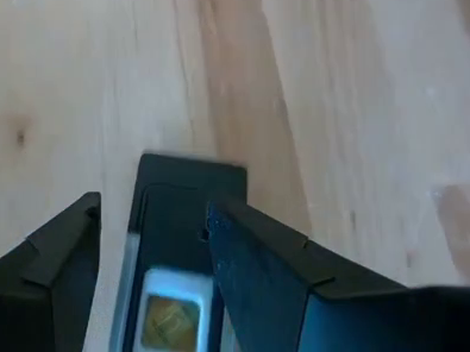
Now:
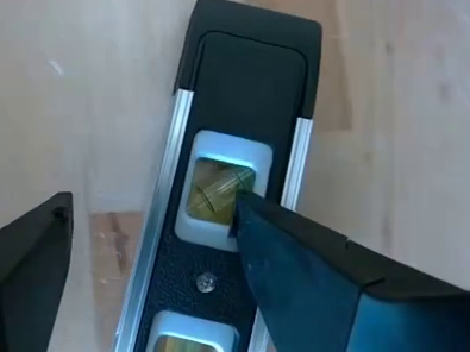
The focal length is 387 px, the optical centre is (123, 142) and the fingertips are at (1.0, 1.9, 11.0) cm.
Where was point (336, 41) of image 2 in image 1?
[305, 211]
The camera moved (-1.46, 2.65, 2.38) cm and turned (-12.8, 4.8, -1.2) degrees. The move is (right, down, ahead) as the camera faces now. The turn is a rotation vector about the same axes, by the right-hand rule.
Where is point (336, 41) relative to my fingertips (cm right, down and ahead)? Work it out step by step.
Same point in image 1: (305, 211)
Lens distortion: small
Corrected for the turn = (305, 211) rotated by (12.8, -4.8, 1.2) degrees = (264, 126)
Parallax in y = 126 - 41 = 85 px
Pixels from centre = 126 - 142 = -16 px
Depth = (focal length · move down - pixels from centre · move ahead) / parallax = (387 · 2.65 - (-16) · 2.38) / 85 = (1025.55 - (-38.08)) / 85 = 1063.63 / 85 = 12.5 cm
Right of the camera = (x - centre x) · depth / focal length = (336 - 123) · 12.5 / 387 = 6.9 cm
Down from the camera = (y - centre y) · depth / focal length = (41 - 142) · 12.5 / 387 = -3.3 cm
Offset = (right, down, depth) - fingertips = (6.9, -3.3, 12.5) - (1.0, 1.9, 11.0) = (5.9, -5.2, 1.5) cm
Between the fingers? no
